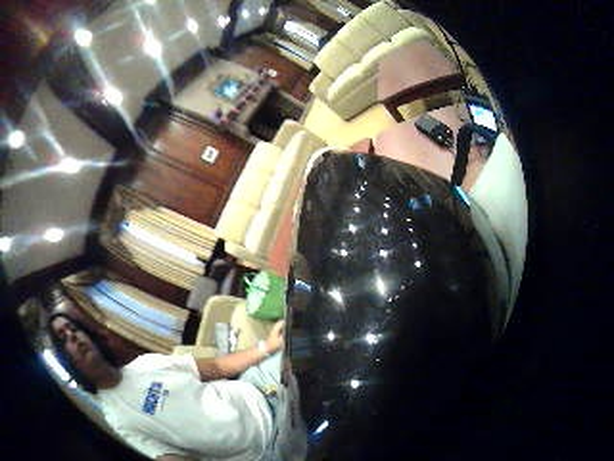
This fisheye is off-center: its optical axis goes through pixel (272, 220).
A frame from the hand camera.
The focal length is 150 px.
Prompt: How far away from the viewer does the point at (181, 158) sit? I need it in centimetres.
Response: 308.3

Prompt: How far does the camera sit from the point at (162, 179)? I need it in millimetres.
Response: 2956

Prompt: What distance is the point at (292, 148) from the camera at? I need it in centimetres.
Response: 169.3

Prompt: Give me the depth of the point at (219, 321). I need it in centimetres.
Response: 104.4

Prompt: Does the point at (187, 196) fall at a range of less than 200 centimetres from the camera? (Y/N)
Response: N

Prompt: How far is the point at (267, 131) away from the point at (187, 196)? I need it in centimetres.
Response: 261.1

